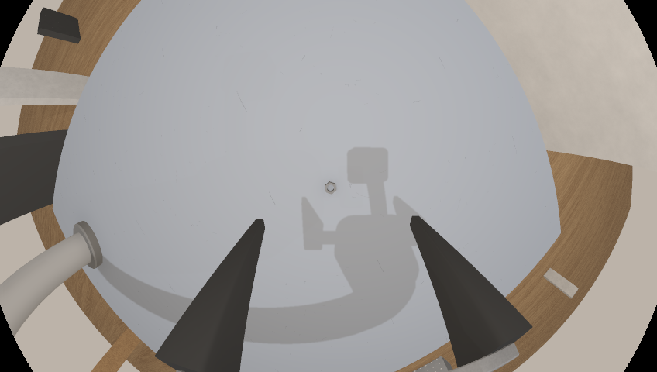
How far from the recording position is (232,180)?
0.642 ft

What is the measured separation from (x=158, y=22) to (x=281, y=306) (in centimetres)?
38.6

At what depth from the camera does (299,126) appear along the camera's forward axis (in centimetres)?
18.6

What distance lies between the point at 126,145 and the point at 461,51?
0.40 m

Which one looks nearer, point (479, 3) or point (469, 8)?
point (469, 8)

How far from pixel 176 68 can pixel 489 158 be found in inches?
13.98

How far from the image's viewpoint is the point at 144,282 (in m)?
0.23

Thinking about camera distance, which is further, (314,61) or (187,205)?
(187,205)

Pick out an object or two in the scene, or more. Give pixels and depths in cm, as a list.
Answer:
- nut [330,184]: 19.2 cm

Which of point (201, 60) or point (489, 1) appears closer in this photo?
point (201, 60)

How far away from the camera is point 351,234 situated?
20.8cm

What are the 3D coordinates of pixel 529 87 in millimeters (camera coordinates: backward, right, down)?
(-326, 488, -240)

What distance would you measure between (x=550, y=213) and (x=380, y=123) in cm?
31.6

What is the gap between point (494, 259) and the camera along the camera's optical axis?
0.22 m

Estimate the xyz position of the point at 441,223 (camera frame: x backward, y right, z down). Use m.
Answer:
(-0.207, 0.120, 0.040)

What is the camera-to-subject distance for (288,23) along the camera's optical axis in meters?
0.17

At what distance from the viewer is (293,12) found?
0.16 meters

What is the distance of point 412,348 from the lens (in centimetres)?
25.1
